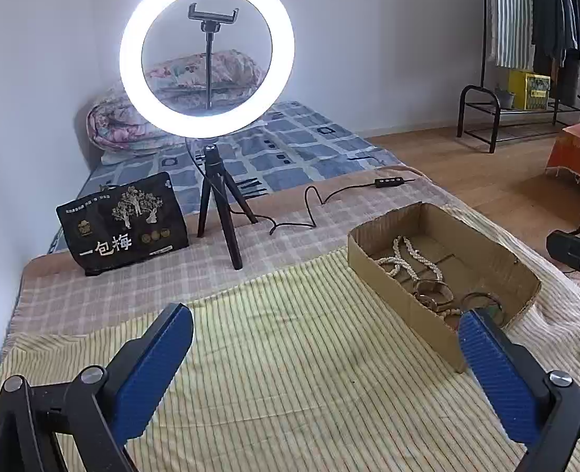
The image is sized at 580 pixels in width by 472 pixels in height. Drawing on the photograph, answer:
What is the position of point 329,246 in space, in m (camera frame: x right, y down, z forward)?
(0.068, 0.018, 0.557)

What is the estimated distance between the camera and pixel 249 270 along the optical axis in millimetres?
526

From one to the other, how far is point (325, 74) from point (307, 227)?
1407 mm

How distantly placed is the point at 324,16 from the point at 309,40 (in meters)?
0.173

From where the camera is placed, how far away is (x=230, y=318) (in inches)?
17.36

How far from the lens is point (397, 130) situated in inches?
79.06

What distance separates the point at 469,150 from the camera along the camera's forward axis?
66.75 inches

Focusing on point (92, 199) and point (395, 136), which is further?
point (395, 136)

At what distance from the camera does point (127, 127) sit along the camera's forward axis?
1.047 metres

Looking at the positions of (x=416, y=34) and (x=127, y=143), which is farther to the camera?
(x=416, y=34)

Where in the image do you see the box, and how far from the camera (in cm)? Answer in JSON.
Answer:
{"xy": [406, 310], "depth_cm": 38.6}

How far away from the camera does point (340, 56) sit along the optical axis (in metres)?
1.637

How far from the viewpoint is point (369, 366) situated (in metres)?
0.355

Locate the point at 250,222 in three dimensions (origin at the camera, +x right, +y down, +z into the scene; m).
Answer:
(-0.079, -0.026, 0.642)

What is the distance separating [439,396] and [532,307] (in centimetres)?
21.8

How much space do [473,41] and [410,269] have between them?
2266 millimetres

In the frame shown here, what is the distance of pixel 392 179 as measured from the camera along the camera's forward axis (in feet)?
2.362

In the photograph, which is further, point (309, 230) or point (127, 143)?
point (127, 143)
